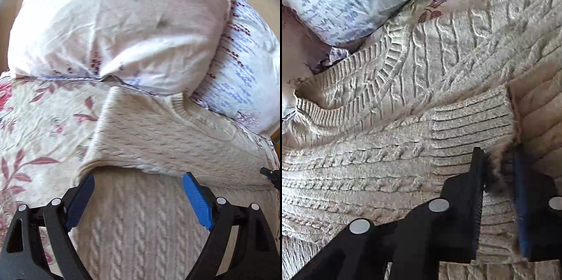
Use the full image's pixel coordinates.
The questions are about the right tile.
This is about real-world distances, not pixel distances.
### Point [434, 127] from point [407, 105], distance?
Approx. 5.3 centimeters.

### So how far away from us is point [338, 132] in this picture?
Approx. 27.0 centimeters.

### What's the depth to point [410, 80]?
Approx. 20.0 centimeters.

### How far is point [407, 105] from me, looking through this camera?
Approx. 19.6 centimeters.

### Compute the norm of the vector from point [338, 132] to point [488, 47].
Approx. 18.9 centimeters.

